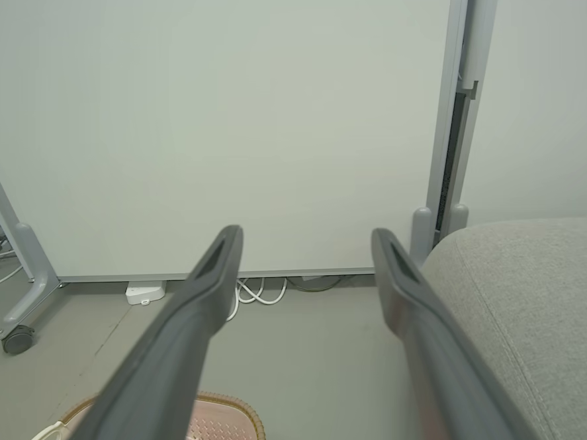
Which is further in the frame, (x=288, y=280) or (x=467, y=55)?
(x=288, y=280)

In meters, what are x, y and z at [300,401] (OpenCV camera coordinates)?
(0.012, 0.335, 0.592)

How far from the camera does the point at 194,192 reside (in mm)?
716

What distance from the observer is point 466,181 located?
0.67 m

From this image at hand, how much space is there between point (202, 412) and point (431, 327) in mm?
486

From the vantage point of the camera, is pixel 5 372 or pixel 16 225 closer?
pixel 5 372

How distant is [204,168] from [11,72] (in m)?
0.40

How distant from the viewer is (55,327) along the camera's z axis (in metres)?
0.81

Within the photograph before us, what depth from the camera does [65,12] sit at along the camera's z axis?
1.835 feet

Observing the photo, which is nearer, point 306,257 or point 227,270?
point 227,270

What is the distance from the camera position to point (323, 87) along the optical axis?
591mm

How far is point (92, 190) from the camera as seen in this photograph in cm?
73.1

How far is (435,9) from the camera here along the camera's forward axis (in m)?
0.52

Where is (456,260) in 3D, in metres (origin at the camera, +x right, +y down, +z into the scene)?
(0.206, 0.051, 0.400)

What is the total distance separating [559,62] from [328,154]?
448 mm

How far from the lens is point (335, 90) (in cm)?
59.2

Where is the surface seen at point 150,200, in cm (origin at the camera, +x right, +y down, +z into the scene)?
(-31.7, -4.3, 73.3)

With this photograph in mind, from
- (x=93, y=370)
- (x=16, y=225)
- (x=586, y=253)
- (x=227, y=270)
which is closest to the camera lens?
(x=227, y=270)

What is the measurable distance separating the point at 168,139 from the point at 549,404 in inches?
27.15

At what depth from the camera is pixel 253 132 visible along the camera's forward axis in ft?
2.11

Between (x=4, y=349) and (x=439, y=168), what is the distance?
1.02 m

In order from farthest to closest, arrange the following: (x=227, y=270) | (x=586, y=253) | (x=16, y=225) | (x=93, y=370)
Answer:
(x=16, y=225) → (x=93, y=370) → (x=586, y=253) → (x=227, y=270)

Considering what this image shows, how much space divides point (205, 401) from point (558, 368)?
416mm
